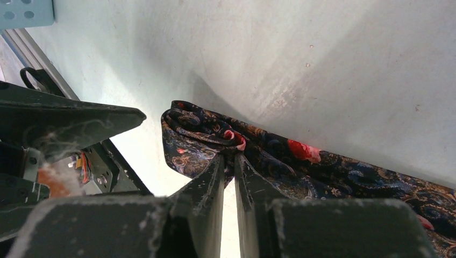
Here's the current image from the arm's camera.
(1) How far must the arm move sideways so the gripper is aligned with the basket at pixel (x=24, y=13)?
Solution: Left by 0.201 metres
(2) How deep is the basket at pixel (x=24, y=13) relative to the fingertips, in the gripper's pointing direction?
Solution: About 0.149 metres
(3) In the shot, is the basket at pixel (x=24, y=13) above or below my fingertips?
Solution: Above
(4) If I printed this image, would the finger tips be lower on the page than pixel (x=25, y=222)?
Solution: No
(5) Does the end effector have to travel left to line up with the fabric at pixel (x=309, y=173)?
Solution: No
